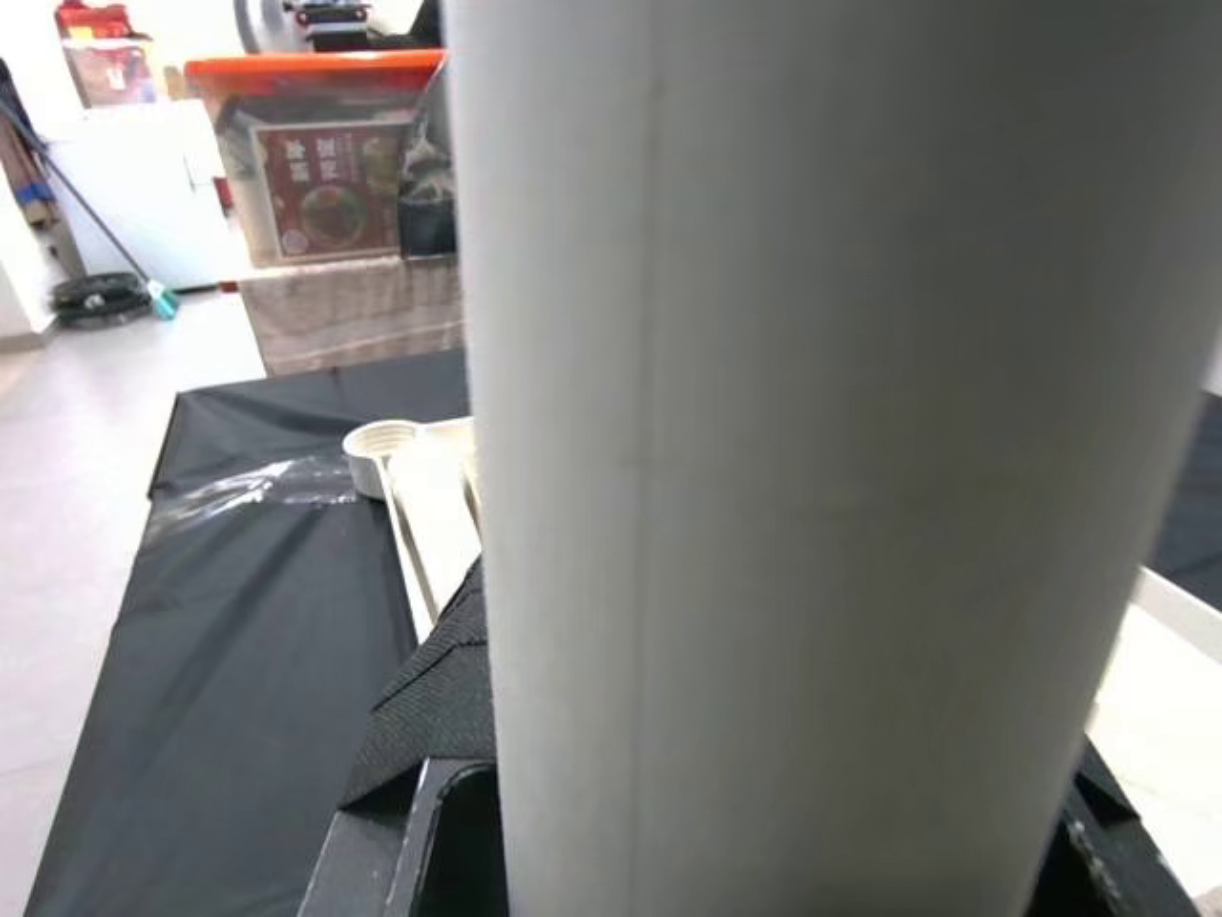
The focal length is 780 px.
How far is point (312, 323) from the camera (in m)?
1.174
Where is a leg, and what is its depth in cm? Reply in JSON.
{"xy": [764, 480], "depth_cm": 4.4}
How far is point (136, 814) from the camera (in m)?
0.333
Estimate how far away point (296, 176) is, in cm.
111.5
